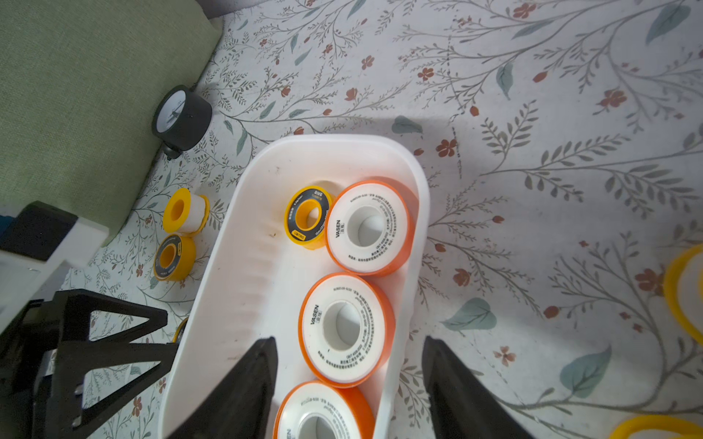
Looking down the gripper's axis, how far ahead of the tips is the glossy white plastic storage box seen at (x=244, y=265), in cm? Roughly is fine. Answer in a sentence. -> The remaining forward travel before the fingers are even with the glossy white plastic storage box seen at (x=244, y=265) is 12 cm.
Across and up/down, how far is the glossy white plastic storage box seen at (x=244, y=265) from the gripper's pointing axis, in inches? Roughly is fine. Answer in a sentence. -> To center the glossy white plastic storage box seen at (x=244, y=265) on the tool axis, the gripper moves 4 in to the left and 2 in down.
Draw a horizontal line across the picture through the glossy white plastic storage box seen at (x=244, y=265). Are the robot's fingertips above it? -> No.
